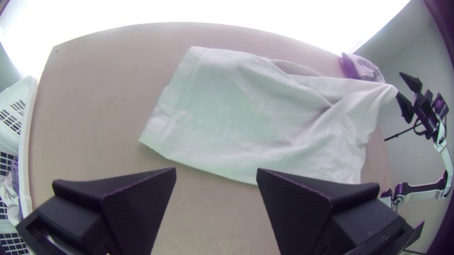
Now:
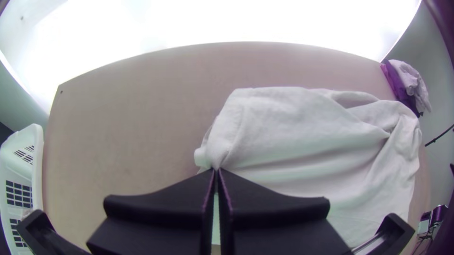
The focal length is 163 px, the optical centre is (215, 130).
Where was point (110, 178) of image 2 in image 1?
[96, 107]
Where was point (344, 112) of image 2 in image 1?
[279, 73]
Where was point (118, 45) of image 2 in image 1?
[103, 20]
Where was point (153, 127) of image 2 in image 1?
[133, 72]
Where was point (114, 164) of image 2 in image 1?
[100, 97]
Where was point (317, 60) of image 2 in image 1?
[267, 41]
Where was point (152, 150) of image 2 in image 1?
[131, 86]
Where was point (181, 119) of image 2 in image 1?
[154, 67]
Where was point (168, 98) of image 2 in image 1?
[146, 55]
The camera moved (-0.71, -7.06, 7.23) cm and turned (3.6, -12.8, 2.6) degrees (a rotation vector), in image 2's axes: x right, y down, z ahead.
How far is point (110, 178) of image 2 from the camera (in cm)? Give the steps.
Match in image 1: (96, 107)
Lens distortion: too large to triangulate
Estimated depth ≈ 15.7 cm
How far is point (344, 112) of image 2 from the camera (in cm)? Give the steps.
Match in image 1: (279, 73)
Lens distortion: too large to triangulate
Estimated depth ≈ 17.2 cm
